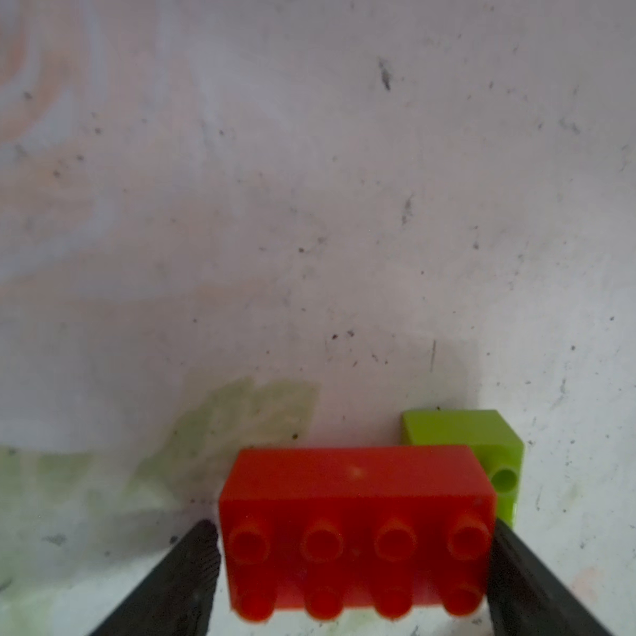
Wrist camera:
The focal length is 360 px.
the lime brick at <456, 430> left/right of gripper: right
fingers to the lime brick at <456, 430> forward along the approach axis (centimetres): 2.5
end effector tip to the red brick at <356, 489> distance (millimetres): 20
